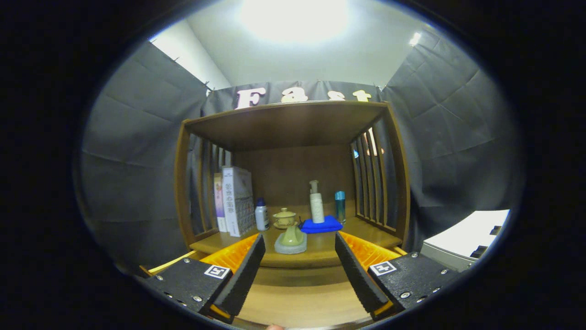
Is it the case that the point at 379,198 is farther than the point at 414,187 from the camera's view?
No

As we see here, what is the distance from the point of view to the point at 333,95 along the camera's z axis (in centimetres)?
123.5

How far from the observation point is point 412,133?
90.0cm

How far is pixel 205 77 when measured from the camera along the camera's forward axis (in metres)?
1.43

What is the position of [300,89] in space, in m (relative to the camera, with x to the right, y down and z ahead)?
(0.024, -0.891, 1.228)

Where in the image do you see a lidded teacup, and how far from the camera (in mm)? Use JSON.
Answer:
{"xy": [284, 217], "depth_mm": 481}

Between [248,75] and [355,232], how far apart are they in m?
2.95

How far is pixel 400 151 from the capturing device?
0.912 ft

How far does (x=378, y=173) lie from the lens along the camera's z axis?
1.345 ft

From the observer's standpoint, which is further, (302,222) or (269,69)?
(269,69)

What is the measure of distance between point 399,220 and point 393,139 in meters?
0.22

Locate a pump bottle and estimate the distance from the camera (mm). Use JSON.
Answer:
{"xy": [316, 202], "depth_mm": 526}

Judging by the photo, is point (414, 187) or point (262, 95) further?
point (262, 95)

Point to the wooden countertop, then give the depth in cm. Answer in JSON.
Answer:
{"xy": [320, 250], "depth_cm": 31.2}

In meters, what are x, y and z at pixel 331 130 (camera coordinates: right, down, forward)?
(0.110, -0.149, 0.461)

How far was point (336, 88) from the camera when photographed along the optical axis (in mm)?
1271

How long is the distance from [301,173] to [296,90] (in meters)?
1.06

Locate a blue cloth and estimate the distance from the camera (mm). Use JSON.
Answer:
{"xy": [320, 225], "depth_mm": 458}

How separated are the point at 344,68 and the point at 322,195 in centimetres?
250.5

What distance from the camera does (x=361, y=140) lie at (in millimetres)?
495

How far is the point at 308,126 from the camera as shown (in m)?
0.42
